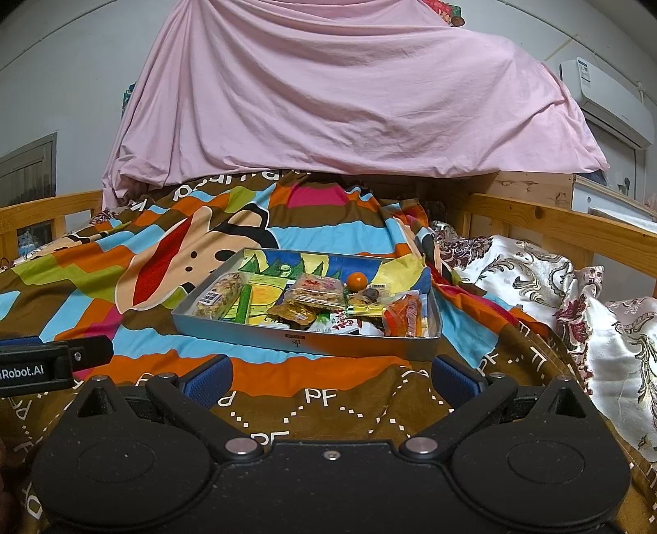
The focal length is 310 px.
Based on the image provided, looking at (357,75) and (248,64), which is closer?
(357,75)

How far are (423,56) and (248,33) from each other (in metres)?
0.594

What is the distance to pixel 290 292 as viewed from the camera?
0.429 m

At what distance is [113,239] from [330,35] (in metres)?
0.820

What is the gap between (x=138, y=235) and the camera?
1.707 feet

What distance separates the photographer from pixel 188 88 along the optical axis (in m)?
0.844

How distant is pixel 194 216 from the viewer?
0.601 metres

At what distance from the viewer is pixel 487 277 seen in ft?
1.474

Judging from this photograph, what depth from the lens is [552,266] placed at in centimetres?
39.2

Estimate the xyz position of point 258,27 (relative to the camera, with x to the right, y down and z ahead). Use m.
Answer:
(-0.244, -0.851, 0.737)

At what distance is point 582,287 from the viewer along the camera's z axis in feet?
0.987

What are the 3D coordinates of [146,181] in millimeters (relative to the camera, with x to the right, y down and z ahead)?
(-583, -319, 800)

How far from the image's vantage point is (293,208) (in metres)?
0.686

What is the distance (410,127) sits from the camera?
685 millimetres

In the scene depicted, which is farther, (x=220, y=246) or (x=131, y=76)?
(x=131, y=76)

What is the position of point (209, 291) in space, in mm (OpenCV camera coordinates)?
(-188, 13, 444)

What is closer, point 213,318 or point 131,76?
point 213,318

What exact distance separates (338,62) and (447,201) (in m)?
0.539

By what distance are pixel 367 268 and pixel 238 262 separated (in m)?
0.248

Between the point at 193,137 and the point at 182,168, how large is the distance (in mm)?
112

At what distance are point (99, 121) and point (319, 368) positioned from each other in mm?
1484

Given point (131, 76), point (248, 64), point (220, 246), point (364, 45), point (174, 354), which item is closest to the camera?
point (174, 354)

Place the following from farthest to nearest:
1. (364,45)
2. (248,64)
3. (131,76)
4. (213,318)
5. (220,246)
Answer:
(131,76)
(248,64)
(364,45)
(220,246)
(213,318)
